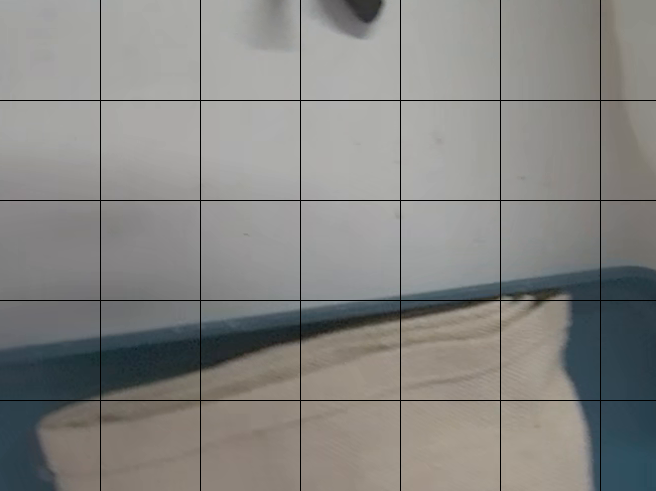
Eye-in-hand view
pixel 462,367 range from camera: 16.7 centimeters
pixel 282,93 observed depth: 17.4 centimeters
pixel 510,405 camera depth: 17.1 centimeters
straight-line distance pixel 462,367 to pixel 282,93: 7.8 centimeters
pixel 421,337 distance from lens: 16.6 centimeters
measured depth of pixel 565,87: 19.1 centimeters
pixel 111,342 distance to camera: 15.7 centimeters
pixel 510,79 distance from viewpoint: 18.7 centimeters
